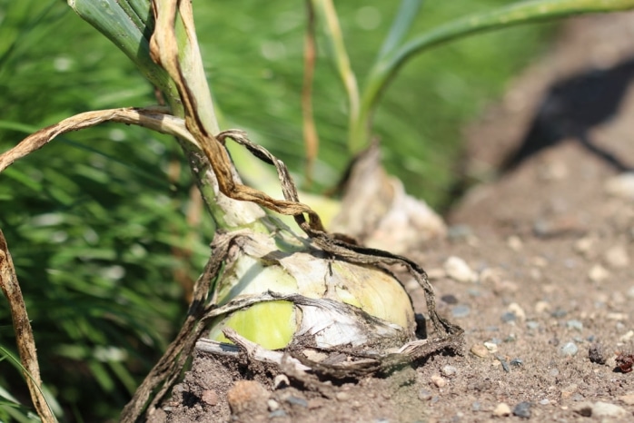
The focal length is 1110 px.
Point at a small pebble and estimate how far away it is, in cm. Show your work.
Pixel: (246, 395)
Endpoints: (227, 401), (265, 389)
Size in pixels = √((265 - 227)² + (401 - 389)²) = 40 px
Physical size ≈ 1.7 cm
Distance = focal length × physical size / size in pixels = 1110 × 1.7 / 40 = 47.2 cm
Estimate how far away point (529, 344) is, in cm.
54.6
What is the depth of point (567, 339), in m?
0.555
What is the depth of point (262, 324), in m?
0.489
